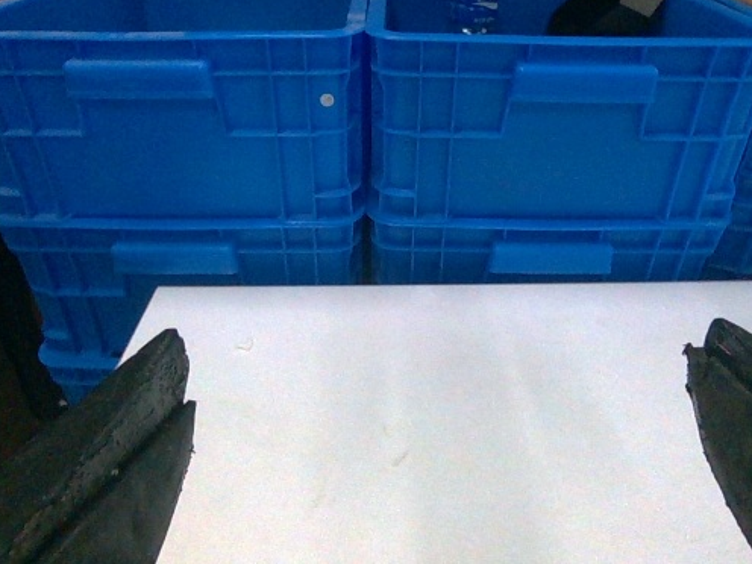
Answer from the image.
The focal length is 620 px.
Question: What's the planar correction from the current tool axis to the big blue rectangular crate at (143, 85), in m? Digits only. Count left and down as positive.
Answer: [+0.18, +0.07]

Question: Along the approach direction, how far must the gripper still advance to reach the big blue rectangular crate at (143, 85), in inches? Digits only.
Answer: 14

